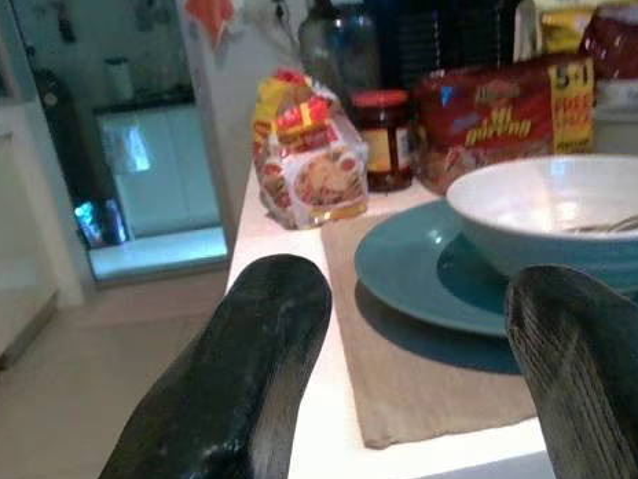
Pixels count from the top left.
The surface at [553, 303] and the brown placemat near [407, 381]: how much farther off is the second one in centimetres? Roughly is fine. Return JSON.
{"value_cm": 20}

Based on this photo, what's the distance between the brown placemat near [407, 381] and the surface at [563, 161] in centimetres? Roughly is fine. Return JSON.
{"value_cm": 20}

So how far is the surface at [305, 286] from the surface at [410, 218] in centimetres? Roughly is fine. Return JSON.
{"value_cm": 34}

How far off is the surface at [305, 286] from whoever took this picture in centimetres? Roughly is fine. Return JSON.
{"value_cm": 9}

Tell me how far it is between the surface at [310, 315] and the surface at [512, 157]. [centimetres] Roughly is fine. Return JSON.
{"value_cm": 51}

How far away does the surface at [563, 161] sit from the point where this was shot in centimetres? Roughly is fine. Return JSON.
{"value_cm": 38}

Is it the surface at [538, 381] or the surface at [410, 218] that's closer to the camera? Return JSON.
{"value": "surface at [538, 381]"}

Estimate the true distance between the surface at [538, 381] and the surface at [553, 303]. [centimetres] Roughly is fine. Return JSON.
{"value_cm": 2}

